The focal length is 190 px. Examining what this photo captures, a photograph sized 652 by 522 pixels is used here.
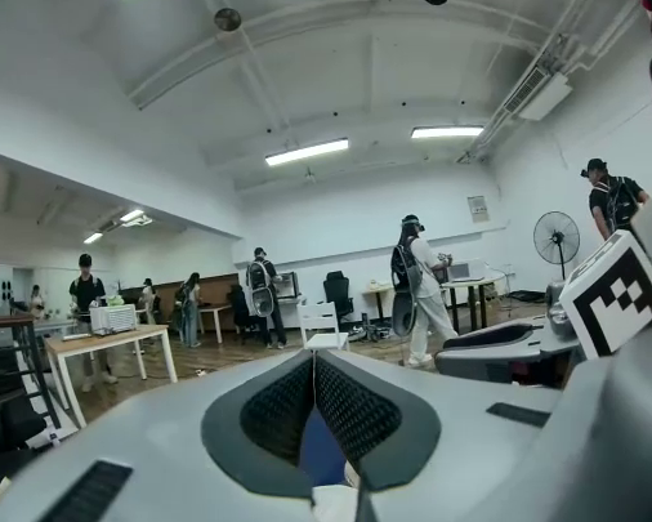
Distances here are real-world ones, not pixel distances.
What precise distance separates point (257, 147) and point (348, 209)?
197.7 cm

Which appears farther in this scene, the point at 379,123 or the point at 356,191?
the point at 356,191

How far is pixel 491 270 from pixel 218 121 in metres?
3.971

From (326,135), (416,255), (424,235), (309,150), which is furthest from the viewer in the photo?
(424,235)

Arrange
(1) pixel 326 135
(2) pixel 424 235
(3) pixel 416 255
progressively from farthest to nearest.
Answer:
(2) pixel 424 235 > (1) pixel 326 135 > (3) pixel 416 255

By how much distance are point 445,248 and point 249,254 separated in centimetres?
385.9

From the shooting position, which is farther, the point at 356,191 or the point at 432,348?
the point at 356,191

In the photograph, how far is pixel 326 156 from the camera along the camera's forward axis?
3232mm

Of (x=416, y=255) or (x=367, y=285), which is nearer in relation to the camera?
(x=416, y=255)

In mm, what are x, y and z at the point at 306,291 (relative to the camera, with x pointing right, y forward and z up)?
(-391, 3816, -616)

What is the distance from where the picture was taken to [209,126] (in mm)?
2106

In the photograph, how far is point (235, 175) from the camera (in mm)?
3295

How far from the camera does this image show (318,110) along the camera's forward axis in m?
2.299

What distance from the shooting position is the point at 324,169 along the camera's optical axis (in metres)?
3.478

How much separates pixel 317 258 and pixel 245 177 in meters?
2.142

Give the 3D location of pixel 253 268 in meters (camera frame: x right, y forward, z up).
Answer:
(-1.086, 2.788, -0.119)

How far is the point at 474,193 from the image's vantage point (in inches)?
135.04

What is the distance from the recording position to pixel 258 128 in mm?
2389

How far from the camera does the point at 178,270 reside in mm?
4023

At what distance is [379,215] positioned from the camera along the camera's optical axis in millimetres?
3627

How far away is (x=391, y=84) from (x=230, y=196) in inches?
125.24

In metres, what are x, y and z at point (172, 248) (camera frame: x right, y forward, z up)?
(-3.857, 4.052, 0.312)

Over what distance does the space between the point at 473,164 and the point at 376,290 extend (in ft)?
11.412
